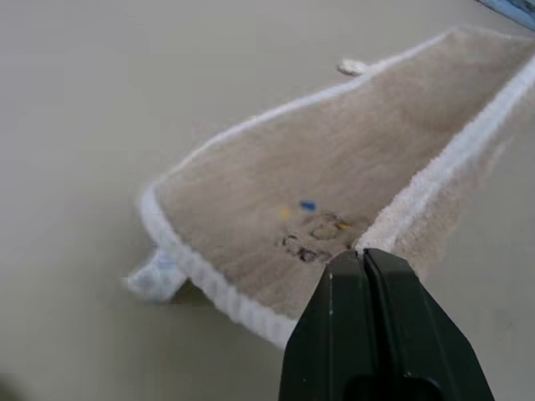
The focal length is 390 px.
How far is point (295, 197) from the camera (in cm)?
24.5
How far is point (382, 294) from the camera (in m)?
0.072
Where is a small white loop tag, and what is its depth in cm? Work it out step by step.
Location: (155, 277)
Edges: (138, 297), (175, 262)
Span in pixels = √((175 - 138)² + (297 - 262)²) = 51 px
Real span ≈ 2.6 cm
Depth = focal length × real span / span in pixels = 390 × 2.6 / 51 = 19.9 cm
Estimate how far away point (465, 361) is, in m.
0.062
